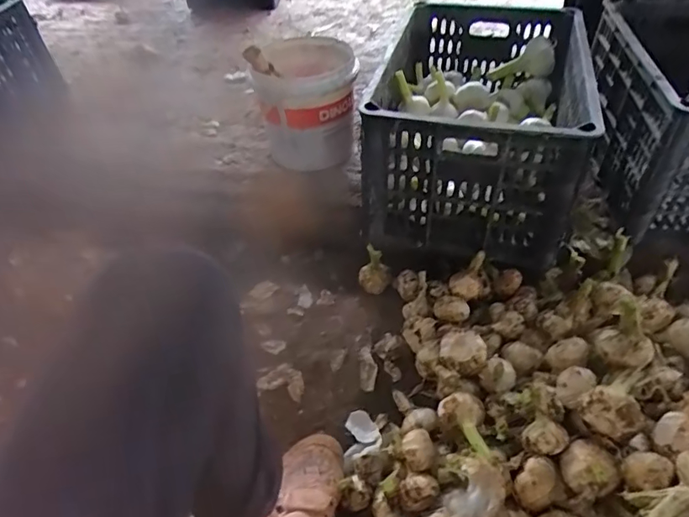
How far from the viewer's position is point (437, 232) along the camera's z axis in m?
0.747

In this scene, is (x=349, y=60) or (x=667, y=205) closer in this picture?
(x=667, y=205)

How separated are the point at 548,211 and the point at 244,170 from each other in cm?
63.5

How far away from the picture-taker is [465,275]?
2.433 ft

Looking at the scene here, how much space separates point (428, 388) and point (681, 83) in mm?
838

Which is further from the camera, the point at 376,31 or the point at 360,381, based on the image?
the point at 376,31

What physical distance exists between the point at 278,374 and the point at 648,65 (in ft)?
2.257

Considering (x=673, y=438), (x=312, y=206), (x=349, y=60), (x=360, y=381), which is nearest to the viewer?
(x=673, y=438)

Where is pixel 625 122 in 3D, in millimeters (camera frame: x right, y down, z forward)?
(449, -217, 787)

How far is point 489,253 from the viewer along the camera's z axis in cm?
76.7

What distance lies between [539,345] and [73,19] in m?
1.766

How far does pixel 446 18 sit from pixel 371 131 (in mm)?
397

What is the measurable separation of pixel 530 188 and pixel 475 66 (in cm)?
39.8

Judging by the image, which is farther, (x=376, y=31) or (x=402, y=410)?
(x=376, y=31)

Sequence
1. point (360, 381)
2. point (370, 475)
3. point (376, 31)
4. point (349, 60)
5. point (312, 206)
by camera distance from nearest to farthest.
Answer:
point (370, 475) < point (360, 381) < point (349, 60) < point (312, 206) < point (376, 31)

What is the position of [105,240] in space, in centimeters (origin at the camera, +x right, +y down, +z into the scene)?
(-55.8, -4.2, 115.1)

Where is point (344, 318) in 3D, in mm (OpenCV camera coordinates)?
(1, 98, 802)

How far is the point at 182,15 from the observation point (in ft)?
6.121

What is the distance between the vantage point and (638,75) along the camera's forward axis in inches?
29.16

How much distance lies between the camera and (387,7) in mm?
1472

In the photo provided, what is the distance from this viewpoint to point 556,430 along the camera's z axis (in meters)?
0.541

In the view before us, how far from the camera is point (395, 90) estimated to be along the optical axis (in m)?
0.807

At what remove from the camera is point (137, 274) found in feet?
3.489
